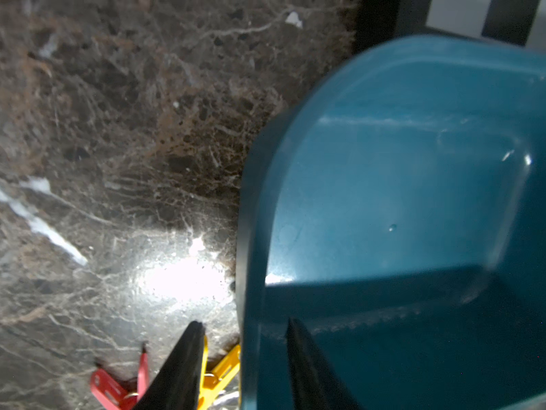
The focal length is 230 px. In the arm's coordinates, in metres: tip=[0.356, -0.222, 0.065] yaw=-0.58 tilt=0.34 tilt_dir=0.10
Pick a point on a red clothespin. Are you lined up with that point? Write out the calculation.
Red clothespin: at (114, 397)
Spot straight below the gripper: (242, 329)
Gap right in the picture ≈ -0.067 m
Gap up in the picture ≈ -0.070 m
Picture right, in the arm's axes = (cos(yaw), sin(yaw)) = (cos(-0.58), sin(-0.58)) = (0.836, -0.548)
Picture up, in the arm's axes = (-sin(yaw), cos(yaw)) = (0.548, 0.836)
Move = gap right · picture right + gap up · picture up = -0.067 · (0.836, -0.548) + (-0.070) · (0.548, 0.836) = (-0.094, -0.022) m
Goal = tip + move = (0.356, -0.222) + (-0.094, -0.022) = (0.262, -0.244) m
Length of the move = √((-0.094)² + (-0.022)²) = 0.097 m
Lined up (within 0.02 m)? 0.097 ≥ 0.02, so no
